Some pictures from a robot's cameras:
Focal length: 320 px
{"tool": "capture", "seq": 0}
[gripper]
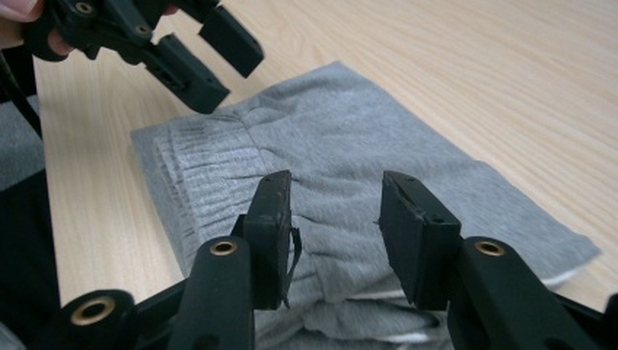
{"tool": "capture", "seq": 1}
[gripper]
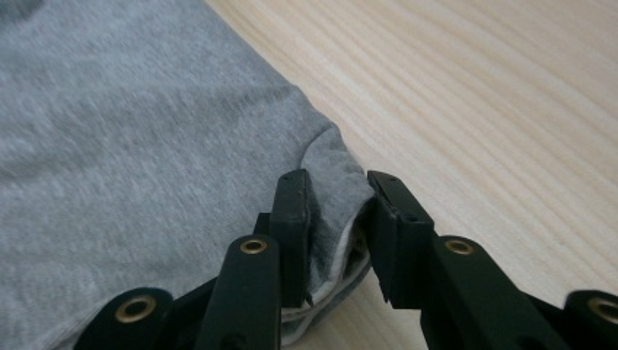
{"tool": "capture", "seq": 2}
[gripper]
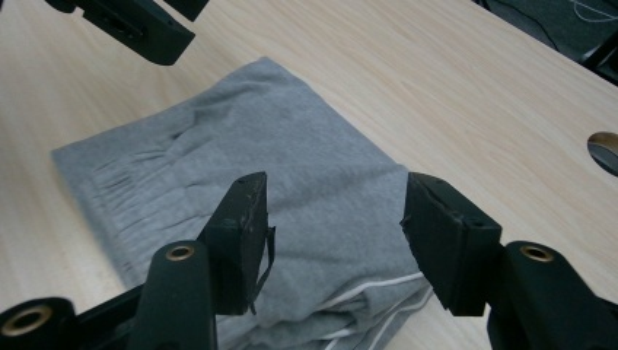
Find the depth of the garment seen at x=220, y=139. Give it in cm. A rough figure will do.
23 cm
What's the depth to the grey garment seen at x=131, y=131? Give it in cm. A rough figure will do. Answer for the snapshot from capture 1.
10 cm
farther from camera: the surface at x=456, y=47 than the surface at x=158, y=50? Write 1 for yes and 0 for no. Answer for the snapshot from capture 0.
1
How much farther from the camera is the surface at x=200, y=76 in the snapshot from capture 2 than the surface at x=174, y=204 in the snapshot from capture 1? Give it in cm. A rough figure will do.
19 cm
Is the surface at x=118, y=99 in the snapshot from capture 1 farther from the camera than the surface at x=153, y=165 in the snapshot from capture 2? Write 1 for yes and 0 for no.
0
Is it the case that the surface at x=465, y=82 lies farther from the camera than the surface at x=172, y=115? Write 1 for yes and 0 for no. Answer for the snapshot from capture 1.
1
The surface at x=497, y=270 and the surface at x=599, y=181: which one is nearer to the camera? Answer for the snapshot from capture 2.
the surface at x=497, y=270
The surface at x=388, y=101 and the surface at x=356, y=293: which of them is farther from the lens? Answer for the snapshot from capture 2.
the surface at x=388, y=101
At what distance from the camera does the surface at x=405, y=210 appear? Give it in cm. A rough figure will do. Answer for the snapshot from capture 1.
7 cm
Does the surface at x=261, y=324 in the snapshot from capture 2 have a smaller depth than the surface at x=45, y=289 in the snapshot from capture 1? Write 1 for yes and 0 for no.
0
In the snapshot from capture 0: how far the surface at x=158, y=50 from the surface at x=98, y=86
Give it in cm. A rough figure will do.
20 cm
